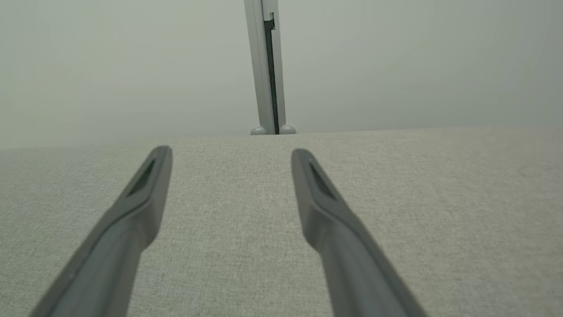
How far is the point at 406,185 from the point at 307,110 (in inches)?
17.01

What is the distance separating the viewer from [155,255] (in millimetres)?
248

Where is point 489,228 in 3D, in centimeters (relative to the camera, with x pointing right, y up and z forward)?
(16.2, -5.4, 26.5)

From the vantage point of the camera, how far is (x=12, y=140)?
32.82 inches

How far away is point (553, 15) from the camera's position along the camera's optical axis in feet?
1.944

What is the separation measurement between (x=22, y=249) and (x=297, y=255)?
25.6cm

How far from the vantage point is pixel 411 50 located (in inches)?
25.19

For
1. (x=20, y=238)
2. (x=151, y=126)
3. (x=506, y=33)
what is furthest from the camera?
(x=151, y=126)

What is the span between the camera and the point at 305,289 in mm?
220

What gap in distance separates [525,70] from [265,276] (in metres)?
0.691

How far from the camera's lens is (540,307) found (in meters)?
0.208

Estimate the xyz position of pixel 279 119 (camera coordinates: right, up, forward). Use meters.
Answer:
(-0.007, 0.094, 0.742)

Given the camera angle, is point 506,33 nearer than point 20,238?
No

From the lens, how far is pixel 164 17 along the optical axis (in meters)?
0.627

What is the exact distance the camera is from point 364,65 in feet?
2.169

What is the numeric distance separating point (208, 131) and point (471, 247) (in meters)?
0.626

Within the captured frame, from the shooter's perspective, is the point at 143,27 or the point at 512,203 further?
the point at 143,27

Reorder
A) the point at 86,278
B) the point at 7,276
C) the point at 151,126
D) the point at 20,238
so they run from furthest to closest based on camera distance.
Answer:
1. the point at 151,126
2. the point at 20,238
3. the point at 7,276
4. the point at 86,278

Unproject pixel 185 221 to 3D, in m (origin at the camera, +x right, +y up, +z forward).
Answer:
(-0.090, -0.059, 0.281)

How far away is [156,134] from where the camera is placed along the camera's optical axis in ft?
2.562

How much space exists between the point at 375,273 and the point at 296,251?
18.6 centimetres

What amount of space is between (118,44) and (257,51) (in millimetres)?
335

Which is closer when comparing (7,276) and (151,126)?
(7,276)
